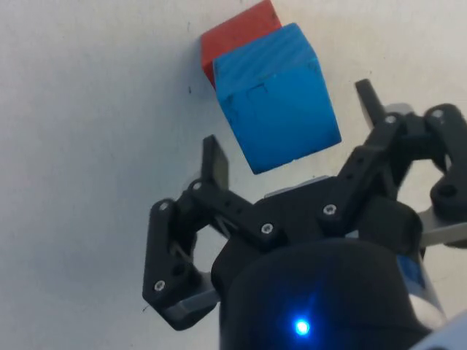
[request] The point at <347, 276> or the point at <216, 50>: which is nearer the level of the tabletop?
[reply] The point at <216, 50>
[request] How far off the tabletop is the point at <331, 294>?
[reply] 22.0 cm
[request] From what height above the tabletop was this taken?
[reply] 28.8 cm
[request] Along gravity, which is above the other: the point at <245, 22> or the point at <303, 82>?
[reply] The point at <303, 82>
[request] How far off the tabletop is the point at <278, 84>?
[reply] 12.5 cm
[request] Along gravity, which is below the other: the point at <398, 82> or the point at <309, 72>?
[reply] The point at <398, 82>
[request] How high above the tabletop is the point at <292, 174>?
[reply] 0.0 cm
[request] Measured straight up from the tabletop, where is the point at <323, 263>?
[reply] 21.1 cm
